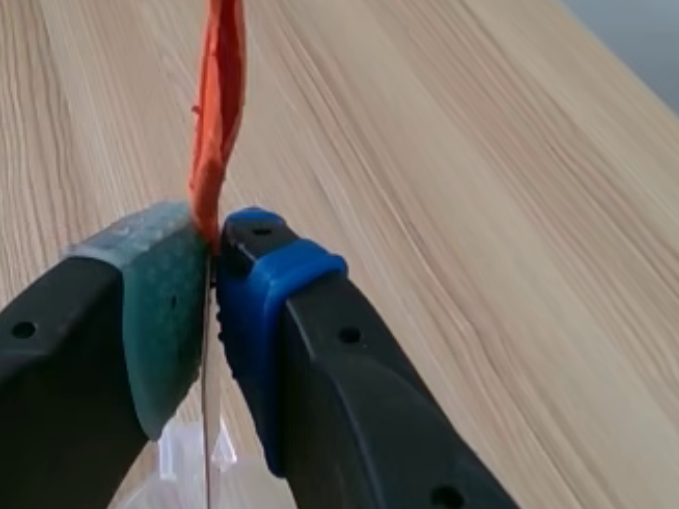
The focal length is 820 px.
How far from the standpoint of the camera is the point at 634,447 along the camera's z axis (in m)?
0.420

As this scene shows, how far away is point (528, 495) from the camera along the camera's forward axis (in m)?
0.403

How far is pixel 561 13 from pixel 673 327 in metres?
0.299

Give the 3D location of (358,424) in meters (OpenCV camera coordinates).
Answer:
(0.002, 0.016, 0.075)

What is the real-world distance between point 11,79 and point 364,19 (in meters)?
0.277

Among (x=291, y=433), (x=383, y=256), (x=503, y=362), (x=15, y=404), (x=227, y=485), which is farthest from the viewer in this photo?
(x=383, y=256)

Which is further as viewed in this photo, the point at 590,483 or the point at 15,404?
the point at 590,483

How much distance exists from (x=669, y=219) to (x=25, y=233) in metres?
0.403

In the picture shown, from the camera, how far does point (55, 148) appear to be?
547mm

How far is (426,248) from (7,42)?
376mm

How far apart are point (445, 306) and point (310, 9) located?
302mm

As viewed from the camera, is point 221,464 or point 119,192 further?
point 119,192

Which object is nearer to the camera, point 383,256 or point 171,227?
point 171,227

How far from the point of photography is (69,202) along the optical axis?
516mm

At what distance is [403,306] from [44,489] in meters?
0.394

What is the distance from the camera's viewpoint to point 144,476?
1.318 feet

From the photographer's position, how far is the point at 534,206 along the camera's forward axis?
522 mm

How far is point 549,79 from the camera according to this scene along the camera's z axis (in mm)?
602

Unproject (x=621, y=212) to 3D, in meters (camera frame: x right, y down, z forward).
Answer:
(0.177, -0.026, 0.521)

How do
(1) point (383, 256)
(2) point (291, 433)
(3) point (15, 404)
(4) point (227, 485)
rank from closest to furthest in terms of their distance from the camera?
(3) point (15, 404) → (2) point (291, 433) → (4) point (227, 485) → (1) point (383, 256)

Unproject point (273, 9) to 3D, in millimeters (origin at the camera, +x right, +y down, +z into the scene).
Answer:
(-54, -199, 651)

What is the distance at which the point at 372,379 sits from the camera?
82mm

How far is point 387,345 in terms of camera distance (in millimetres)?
89
